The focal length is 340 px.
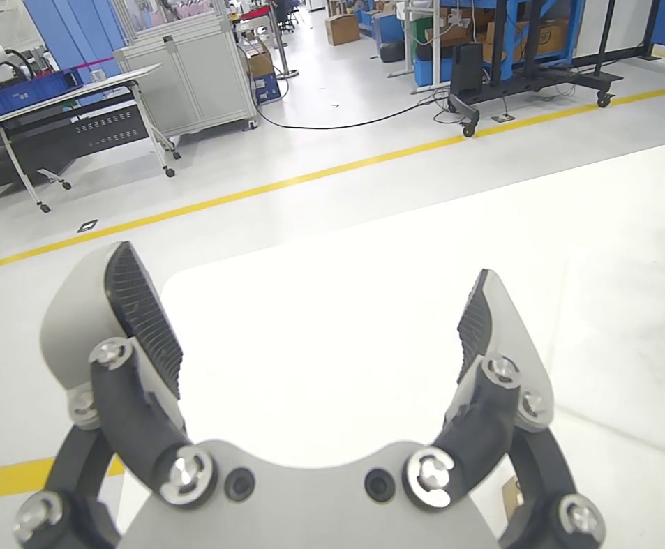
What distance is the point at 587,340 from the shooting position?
323 millimetres

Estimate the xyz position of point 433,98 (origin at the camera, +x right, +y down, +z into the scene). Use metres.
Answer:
(0.841, -1.462, 2.703)

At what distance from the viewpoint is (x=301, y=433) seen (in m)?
0.305

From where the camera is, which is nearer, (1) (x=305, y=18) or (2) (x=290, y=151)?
(2) (x=290, y=151)

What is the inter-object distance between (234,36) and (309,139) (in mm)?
1120

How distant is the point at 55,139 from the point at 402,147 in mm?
2600

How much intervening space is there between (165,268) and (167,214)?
57.1 cm

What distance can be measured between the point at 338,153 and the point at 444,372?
7.080 feet

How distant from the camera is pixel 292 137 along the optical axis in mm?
2612

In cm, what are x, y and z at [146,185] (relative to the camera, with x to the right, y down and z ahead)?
(-143.5, -68.8, 245.0)

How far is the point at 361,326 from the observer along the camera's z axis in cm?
37.5

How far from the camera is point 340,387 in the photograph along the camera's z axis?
330 millimetres

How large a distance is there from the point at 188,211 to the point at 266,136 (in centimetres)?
108.3

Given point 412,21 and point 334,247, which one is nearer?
point 334,247

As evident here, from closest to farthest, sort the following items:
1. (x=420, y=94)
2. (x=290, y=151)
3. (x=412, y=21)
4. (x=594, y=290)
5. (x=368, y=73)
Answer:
(x=594, y=290) → (x=290, y=151) → (x=420, y=94) → (x=412, y=21) → (x=368, y=73)

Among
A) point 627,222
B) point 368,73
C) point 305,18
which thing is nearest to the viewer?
point 627,222

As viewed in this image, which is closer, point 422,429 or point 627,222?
point 422,429

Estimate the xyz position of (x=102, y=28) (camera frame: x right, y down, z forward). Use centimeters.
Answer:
(-452.3, -482.0, 579.9)

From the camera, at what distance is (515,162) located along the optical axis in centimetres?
182.8

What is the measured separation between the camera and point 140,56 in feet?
7.951

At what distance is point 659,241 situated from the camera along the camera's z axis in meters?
0.390

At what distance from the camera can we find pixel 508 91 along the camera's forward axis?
2251mm

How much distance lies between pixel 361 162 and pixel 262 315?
1892mm
